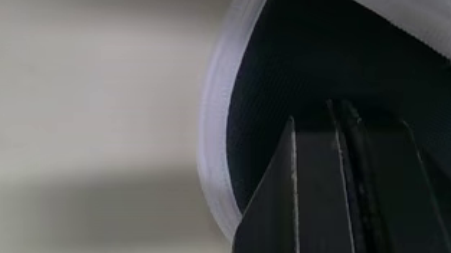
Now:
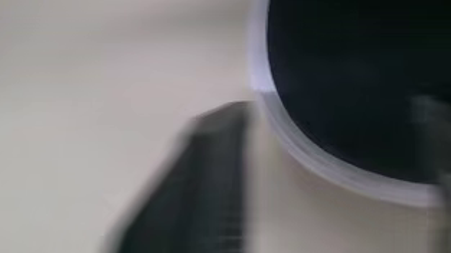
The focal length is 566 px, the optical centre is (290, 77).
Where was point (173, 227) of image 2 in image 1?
on the gripper
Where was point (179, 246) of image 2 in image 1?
on the gripper
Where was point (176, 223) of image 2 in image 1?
on the gripper
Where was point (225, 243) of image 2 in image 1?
on the gripper
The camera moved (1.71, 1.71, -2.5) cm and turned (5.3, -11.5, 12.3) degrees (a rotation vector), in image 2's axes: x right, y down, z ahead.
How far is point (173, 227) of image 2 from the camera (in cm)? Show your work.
In image 1: it moves with the camera, so can't triangulate
Estimated depth ≈ 6.7 cm
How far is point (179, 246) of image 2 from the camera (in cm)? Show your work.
In image 1: it moves with the camera, so can't triangulate
Estimated depth ≈ 6.5 cm
